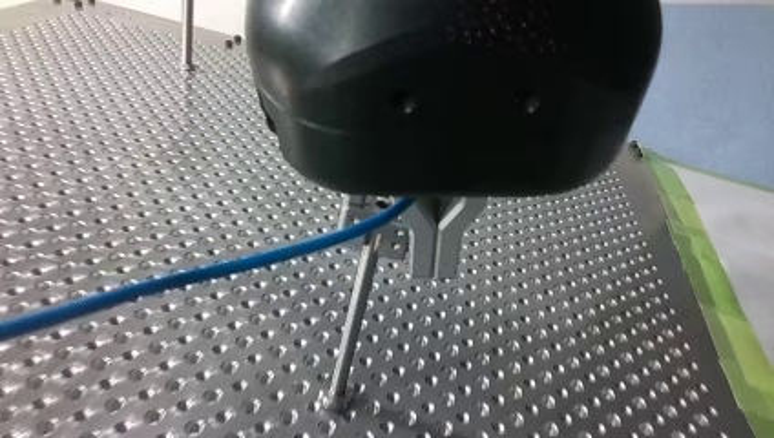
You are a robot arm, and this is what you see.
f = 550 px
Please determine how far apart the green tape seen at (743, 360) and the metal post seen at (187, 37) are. A string stretched from the green tape seen at (743, 360) to the metal post seen at (187, 37) would measure 24.3 in.
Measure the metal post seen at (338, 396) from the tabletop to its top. In this pose, the height of the metal post seen at (338, 396) is 4.0 in.
